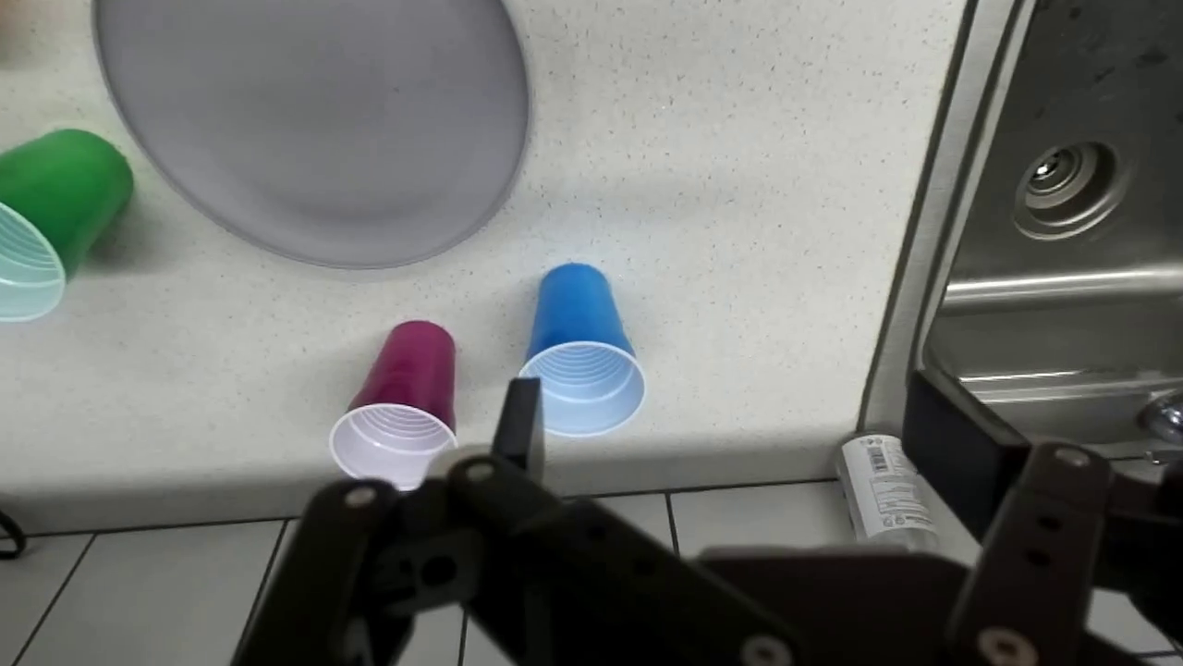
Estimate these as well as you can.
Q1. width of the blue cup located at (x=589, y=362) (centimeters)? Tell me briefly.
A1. 7.7cm wide.

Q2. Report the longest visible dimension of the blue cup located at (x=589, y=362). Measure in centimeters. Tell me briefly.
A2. It's about 12.6cm long.

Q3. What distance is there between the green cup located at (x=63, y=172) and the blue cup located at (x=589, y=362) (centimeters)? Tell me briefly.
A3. I get 35.3cm.

